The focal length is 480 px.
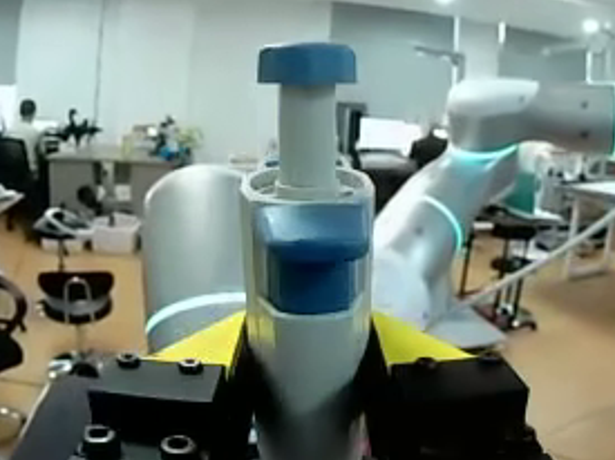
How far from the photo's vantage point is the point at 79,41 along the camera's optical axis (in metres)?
4.593

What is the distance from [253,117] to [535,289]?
3.427 m

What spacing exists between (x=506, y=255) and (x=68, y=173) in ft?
10.921

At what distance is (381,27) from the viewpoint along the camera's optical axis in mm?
5246

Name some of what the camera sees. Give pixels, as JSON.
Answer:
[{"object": "pipette", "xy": [305, 320]}]

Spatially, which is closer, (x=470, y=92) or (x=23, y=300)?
(x=470, y=92)

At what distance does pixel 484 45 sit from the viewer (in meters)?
5.545

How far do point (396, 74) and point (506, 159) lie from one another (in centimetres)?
517.2

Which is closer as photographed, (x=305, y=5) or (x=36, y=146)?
(x=36, y=146)

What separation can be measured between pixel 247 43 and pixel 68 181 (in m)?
2.563

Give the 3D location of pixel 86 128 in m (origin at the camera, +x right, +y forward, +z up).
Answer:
(-2.137, 4.145, 0.909)

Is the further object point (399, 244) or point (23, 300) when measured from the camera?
point (23, 300)

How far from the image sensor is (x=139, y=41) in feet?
15.293

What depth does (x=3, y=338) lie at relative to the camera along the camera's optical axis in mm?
1306

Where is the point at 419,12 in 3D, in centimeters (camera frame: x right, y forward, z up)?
(140.6, 529.1, 264.4)

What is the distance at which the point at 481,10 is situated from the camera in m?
4.844

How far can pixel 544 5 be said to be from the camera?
4243 millimetres

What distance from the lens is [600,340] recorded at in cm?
244.9
